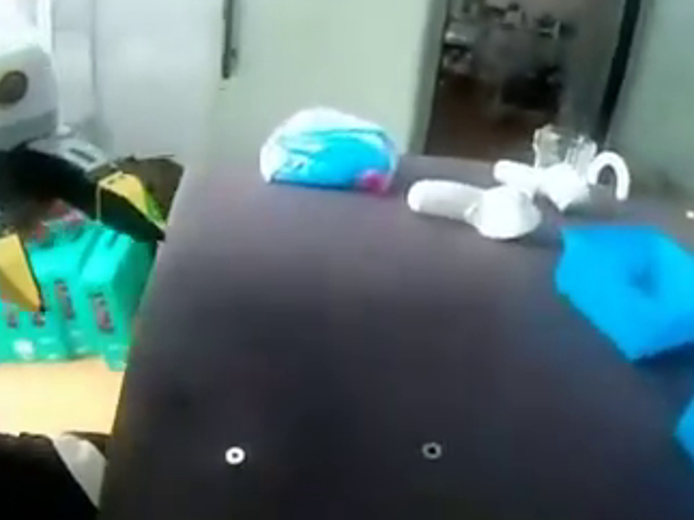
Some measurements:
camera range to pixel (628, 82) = 67.7 centimeters
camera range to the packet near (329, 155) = 49.5 centimeters
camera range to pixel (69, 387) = 113.0 centimeters
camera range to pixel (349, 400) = 25.1 centimeters
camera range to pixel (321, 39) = 151.6 centimeters
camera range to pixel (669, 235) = 60.7 centimeters
